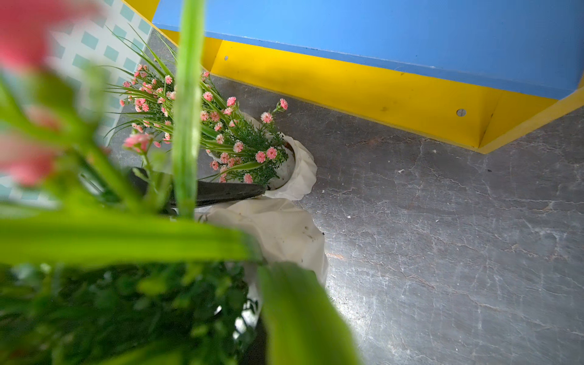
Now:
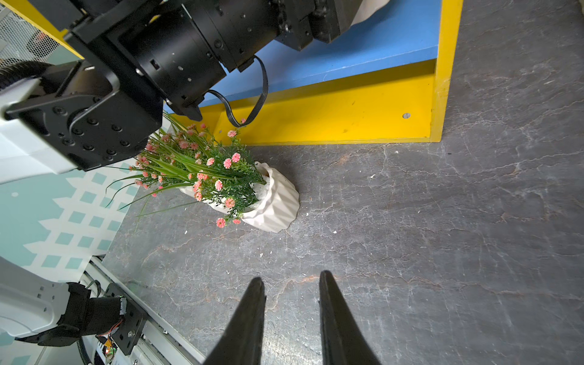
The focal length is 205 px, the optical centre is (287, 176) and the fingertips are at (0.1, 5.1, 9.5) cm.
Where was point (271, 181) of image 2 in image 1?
[296, 163]
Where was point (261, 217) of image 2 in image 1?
[279, 195]
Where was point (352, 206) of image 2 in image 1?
[372, 196]
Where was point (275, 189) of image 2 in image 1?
[299, 172]
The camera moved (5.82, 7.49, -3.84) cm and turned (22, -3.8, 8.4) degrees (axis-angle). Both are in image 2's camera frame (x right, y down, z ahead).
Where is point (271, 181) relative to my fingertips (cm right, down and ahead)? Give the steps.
Same point in image 1: (296, 163)
Lens distortion: small
Without the rotation = (296, 163) rotated by (-22, 3.8, -8.4) degrees = (315, 242)
Parallax in y = 242 - 181 = 61 px
Pixels from centre = 242 - 176 = 66 px
Depth = (focal length * move down - pixels from centre * move ahead) / parallax = (205 * 7.49 - 66 * (-3.84)) / 61 = (1535.45 - (-253.44)) / 61 = 1788.89 / 61 = 29.3 cm
Right of the camera = (x - centre x) * depth / focal length = (271 - 287) * 29.3 / 205 = -2.3 cm
Down from the camera = (y - centre y) * depth / focal length = (181 - 176) * 29.3 / 205 = 0.7 cm
From the fingertips = (right, down, depth) - fingertips = (-2.3, 0.7, 29.3) - (0.1, 5.1, 9.5) = (-2.4, -4.4, 19.8) cm
Is that point where the fingertips would close? no
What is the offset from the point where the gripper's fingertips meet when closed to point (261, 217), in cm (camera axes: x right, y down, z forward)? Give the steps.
Same point in image 1: (279, 195)
Lens distortion: small
Without the rotation = (279, 195) rotated by (-22, 3.8, -8.4) degrees = (302, 282)
Parallax in y = 282 - 217 = 65 px
Pixels from centre = 282 - 176 = 106 px
Depth = (focal length * move down - pixels from centre * move ahead) / parallax = (205 * 7.49 - 106 * (-3.84)) / 65 = (1535.45 - (-407.04)) / 65 = 1942.49 / 65 = 29.9 cm
Right of the camera ~ -3.8 cm
Down from the camera ~ 5.6 cm
From the fingertips = (right, down, depth) - fingertips = (-3.8, 5.6, 29.9) - (0.1, 5.1, 9.5) = (-3.9, 0.5, 20.4) cm
Is that point where the fingertips would close? no
